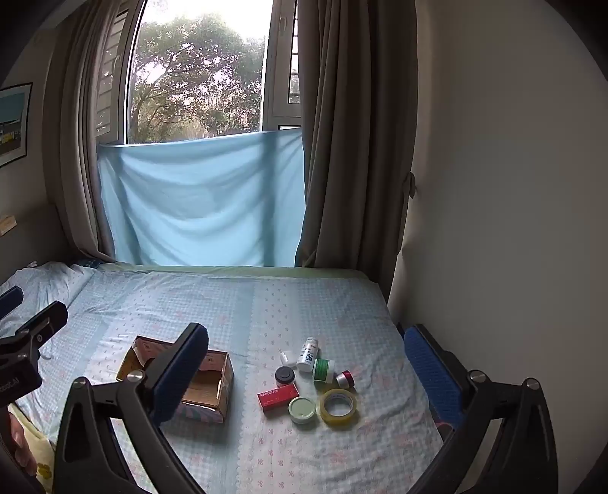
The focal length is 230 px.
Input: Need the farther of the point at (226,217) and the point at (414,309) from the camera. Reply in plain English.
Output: The point at (226,217) is more distant.
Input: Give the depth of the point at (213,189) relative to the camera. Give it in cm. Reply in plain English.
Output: 108.3 centimeters from the camera.
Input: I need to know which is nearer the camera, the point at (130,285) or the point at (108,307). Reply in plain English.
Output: The point at (108,307) is the nearer one.
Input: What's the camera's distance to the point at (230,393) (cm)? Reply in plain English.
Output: I'd say 54.4 centimeters.
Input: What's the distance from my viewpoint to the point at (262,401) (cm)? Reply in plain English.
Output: Roughly 50.0 centimeters from the viewpoint.
